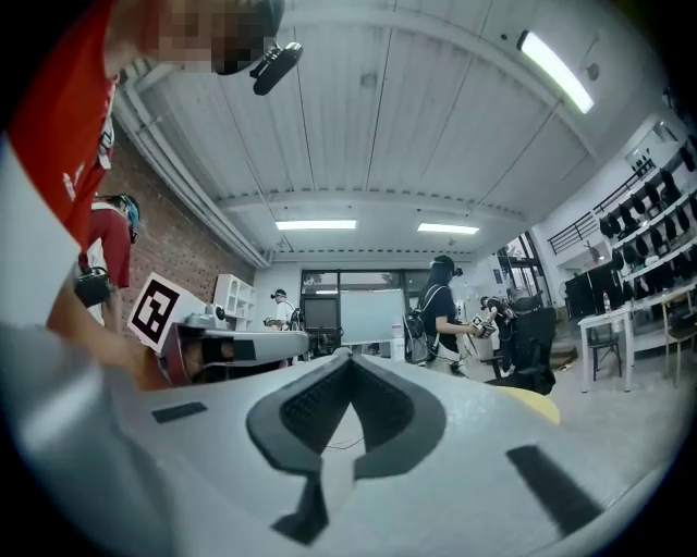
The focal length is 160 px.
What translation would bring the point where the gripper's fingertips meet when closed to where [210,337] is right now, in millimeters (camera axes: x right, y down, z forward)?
(-122, 6, 13)

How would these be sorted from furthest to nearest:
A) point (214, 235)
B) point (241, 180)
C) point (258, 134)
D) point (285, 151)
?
point (214, 235) > point (241, 180) > point (285, 151) > point (258, 134)

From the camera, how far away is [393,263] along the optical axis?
427.2cm

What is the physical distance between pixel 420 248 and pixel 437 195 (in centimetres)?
184.6

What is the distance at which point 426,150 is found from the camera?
5.195 feet

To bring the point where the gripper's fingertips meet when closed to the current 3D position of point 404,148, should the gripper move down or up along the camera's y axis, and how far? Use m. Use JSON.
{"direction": "up", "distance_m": 1.520}

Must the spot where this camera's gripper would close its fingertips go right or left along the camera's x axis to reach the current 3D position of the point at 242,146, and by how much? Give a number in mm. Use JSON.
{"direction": "left", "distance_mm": 1225}

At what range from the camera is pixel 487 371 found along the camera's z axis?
2.233 meters

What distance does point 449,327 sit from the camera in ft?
3.474

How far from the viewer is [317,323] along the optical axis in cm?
391.0

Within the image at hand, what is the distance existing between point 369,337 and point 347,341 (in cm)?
53.0

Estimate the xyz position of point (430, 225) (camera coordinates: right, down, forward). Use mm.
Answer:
(1280, -779, 2416)

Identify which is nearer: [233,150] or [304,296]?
[233,150]

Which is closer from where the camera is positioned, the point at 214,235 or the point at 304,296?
the point at 214,235

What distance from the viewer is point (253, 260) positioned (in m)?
3.453

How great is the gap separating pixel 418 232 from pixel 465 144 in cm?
198.3

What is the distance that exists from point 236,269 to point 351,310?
2.790 meters

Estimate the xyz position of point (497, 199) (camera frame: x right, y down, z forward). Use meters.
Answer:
(2.584, -1.322, 2.176)

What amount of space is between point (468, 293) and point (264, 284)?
490.2cm

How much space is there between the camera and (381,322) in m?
3.942

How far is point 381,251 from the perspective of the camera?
13.496 ft

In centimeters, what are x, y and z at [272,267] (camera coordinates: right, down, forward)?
(-198.6, -19.2, 398.5)

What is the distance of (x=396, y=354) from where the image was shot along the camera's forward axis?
2825mm

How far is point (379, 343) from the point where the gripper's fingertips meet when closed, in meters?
4.049

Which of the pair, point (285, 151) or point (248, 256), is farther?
point (248, 256)

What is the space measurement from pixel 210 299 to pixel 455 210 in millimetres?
4321

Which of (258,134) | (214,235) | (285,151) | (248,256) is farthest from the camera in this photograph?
(248,256)
